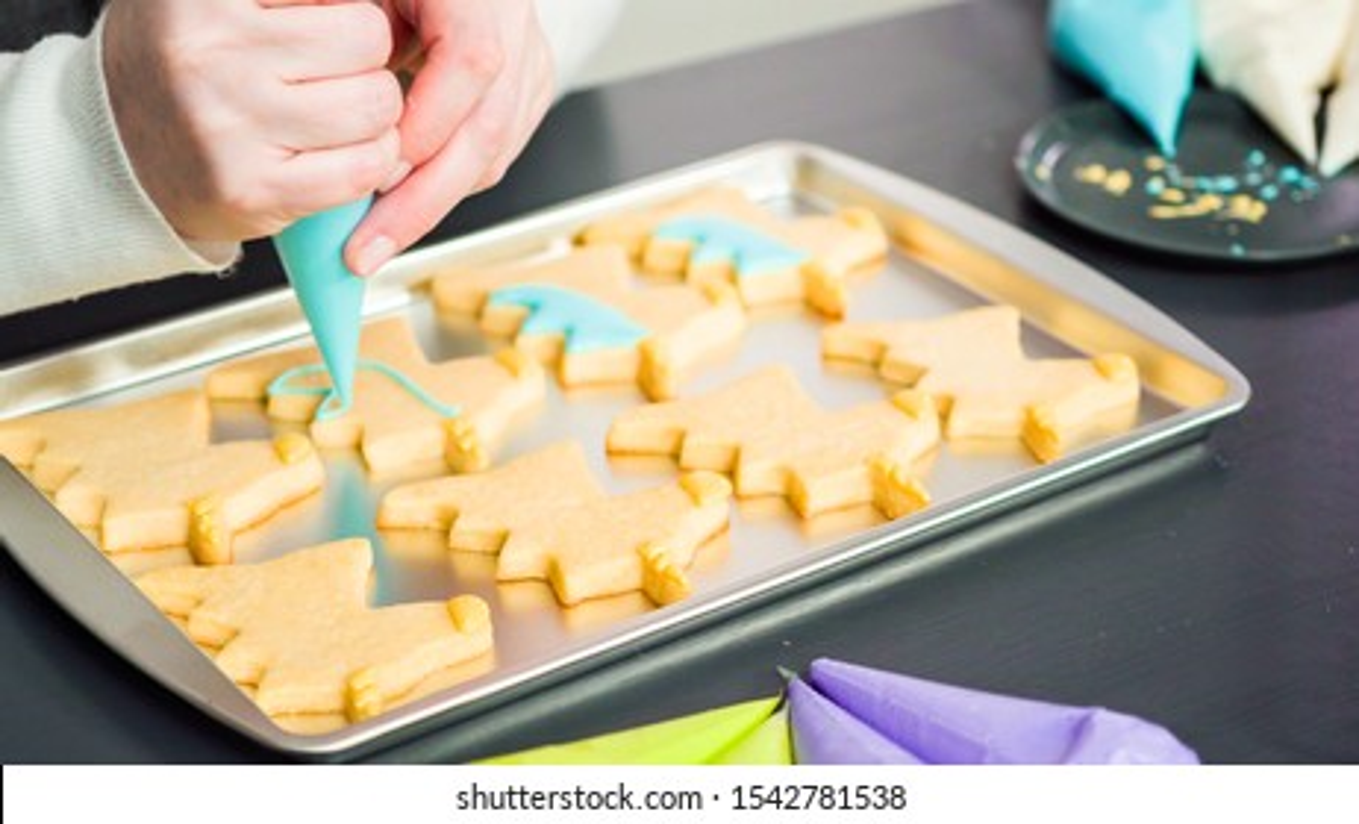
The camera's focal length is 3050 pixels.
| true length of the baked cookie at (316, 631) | 4.0 in |
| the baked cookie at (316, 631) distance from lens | 34.6 in |
